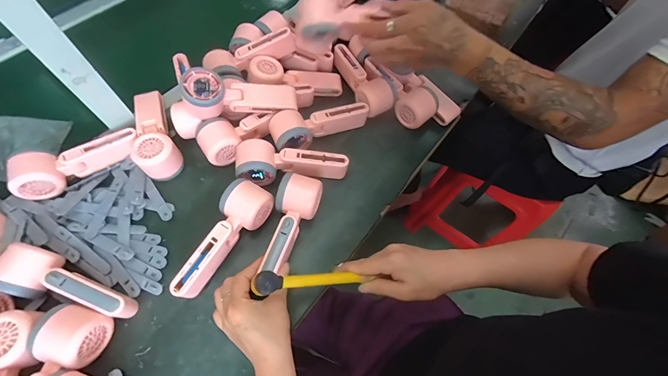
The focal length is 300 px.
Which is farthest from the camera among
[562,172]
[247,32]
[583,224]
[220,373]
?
[583,224]

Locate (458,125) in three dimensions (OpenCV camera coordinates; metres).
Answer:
(0.288, -0.144, 0.690)

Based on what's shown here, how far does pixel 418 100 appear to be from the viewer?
1.618 ft

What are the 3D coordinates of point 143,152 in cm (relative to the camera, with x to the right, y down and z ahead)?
(-27.2, -5.1, 42.7)

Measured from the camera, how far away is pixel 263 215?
0.423 metres

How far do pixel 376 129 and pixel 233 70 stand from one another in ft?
0.890

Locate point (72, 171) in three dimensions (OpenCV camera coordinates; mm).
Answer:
(-380, -25, 435)

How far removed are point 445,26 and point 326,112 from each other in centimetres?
20.6

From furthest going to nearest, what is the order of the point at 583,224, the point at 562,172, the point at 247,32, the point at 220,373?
the point at 583,224 > the point at 562,172 > the point at 247,32 > the point at 220,373

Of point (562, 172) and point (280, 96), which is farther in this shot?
point (562, 172)

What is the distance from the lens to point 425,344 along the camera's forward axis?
539mm

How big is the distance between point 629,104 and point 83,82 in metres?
0.723

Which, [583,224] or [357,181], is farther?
[583,224]

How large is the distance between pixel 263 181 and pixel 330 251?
0.146m

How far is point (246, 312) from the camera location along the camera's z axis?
0.331m

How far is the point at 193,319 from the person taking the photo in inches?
15.01

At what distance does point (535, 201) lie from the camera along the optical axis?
763mm

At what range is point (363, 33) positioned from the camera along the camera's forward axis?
427 mm

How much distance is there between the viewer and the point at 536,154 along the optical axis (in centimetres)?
64.7

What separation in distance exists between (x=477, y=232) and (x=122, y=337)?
960mm

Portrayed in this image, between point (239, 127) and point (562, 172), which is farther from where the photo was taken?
point (562, 172)

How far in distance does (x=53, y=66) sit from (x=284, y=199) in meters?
0.320

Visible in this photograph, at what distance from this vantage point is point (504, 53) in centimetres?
41.6
